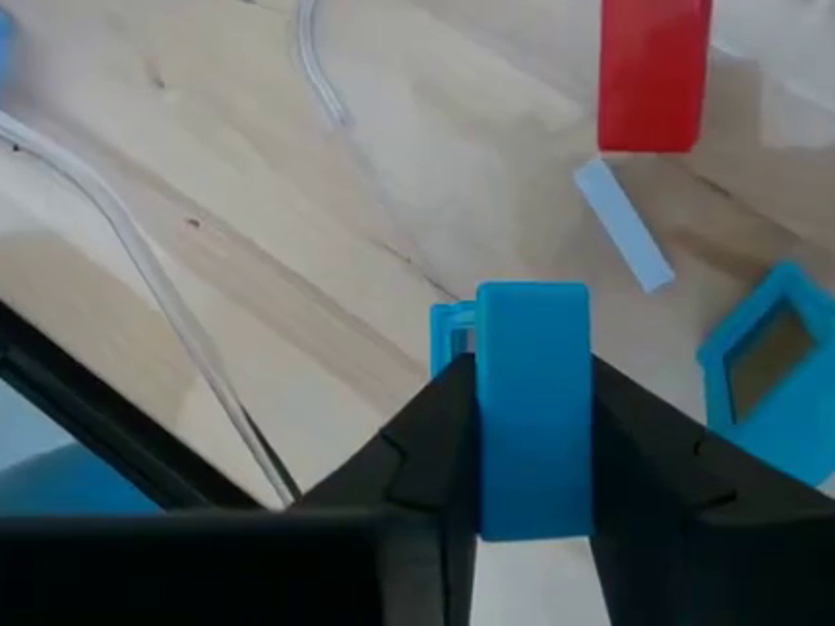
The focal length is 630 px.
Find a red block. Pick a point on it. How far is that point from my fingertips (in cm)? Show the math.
Where the fingertips would meet: at (532, 381), depth ~ 10.9 cm
Red block: at (657, 39), depth ~ 10.5 cm
Forward = object depth - fingertip depth = 10.5 - 10.9 = -0.4 cm
Right of the fingertips ~ 2.1 cm
Down from the fingertips ~ -5.8 cm
Distance = sqrt(forward**2 + right**2 + down**2) = sqrt((-0.4)**2 + 2.1**2 + (-5.8)**2) = 6.2 cm
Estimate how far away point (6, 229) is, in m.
0.251
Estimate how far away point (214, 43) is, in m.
0.200
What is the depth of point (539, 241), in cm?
18.0
